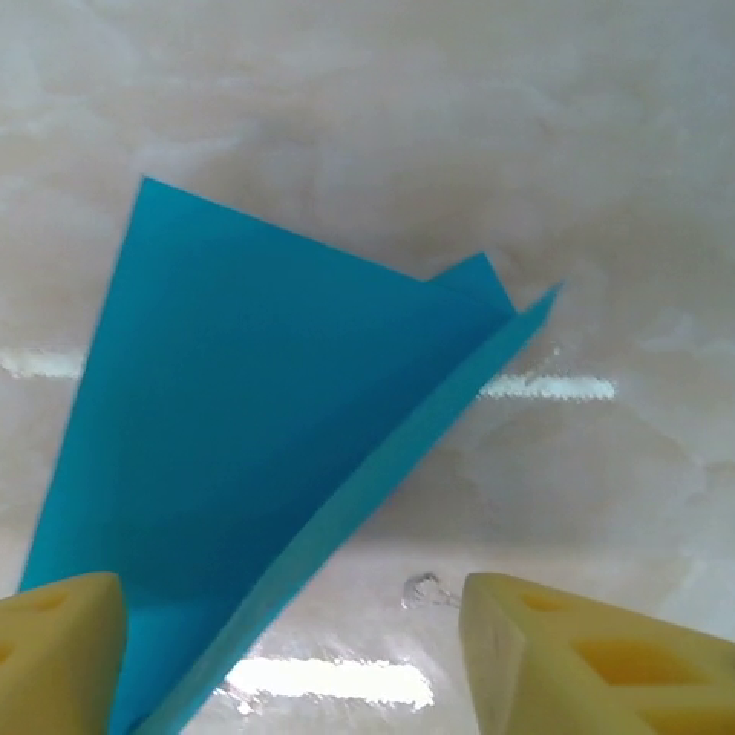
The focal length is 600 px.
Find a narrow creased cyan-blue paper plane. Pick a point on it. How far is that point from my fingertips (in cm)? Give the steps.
Where the fingertips would meet: pixel (295, 601), depth ~ 9.3 cm
Narrow creased cyan-blue paper plane: pixel (271, 375), depth ~ 12.0 cm
Forward = object depth - fingertip depth = 12.0 - 9.3 = 2.7 cm
Right of the fingertips ~ -0.5 cm
Down from the fingertips ~ -3.5 cm
Total distance = sqrt(forward**2 + right**2 + down**2) = sqrt(2.7**2 + (-0.5)**2 + (-3.5)**2) = 4.4 cm
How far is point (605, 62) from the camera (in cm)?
12.2
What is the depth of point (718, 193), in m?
0.124
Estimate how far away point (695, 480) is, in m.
0.128
